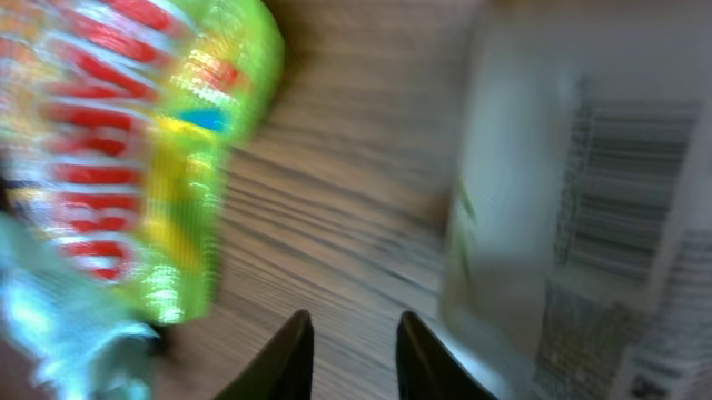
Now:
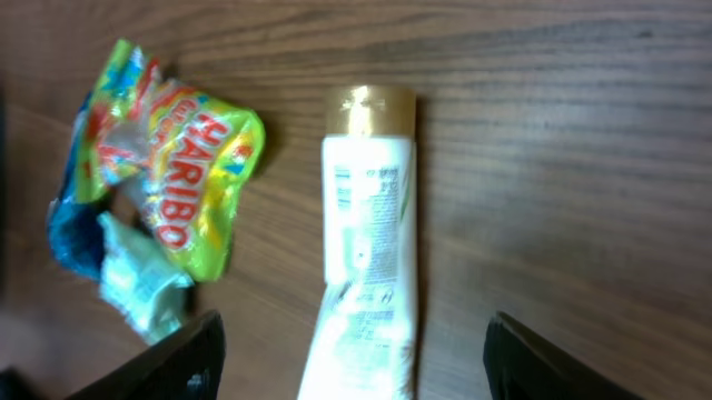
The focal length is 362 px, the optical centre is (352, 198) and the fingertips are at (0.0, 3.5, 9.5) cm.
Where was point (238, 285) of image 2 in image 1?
[236, 320]
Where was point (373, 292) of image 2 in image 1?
out of view
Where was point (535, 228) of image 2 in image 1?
out of view
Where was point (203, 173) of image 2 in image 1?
[135, 130]
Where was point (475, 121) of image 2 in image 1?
out of view
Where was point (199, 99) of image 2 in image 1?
out of view
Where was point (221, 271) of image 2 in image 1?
[205, 302]
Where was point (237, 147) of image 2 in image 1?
[205, 66]
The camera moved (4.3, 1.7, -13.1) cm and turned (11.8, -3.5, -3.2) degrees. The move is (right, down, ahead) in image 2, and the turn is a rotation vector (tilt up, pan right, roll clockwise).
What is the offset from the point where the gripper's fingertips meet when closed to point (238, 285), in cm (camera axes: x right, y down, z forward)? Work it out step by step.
Match in image 1: (236, 320)
Lens distortion: small
Without the rotation = (236, 320) rotated by (-11.8, 3.5, 3.2) degrees = (241, 400)
Disparity in y = 400 - 285 = 115 px
Pixels from centre = 400 - 198 = 202 px
Depth = (focal length × move down - pixels from centre × move ahead) / disparity = (362 × 1.7 - 202 × (-13.1)) / 115 = (615.4 - (-2646.2)) / 115 = 3261.6 / 115 = 28.4 cm
Right of the camera = (x - centre x) × depth / focal length = (238 - 352) × 28.4 / 362 = -8.9 cm
Down from the camera = (y - centre y) × depth / focal length = (285 - 198) × 28.4 / 362 = 6.8 cm
From the fingertips = (right, down, depth) - fingertips = (-8.9, 6.8, 28.4) - (0.0, 3.5, 9.5) = (-8.9, 3.3, 18.9) cm
Would the fingertips close on that exact spot? no
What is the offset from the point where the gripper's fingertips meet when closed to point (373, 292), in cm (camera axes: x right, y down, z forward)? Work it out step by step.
Match in image 1: out of view, so can't triangulate
Estimated depth ≈ 19.0 cm
Right of the camera = (x - centre x) × depth / focal length = (373 - 352) × 19.0 / 362 = 1.1 cm
Down from the camera = (y - centre y) × depth / focal length = (292 - 198) × 19.0 / 362 = 4.9 cm
From the fingertips = (right, down, depth) - fingertips = (1.1, 4.9, 19.0) - (0.0, 3.5, 9.5) = (1.1, 1.4, 9.5) cm
Would the fingertips close on that exact spot? no
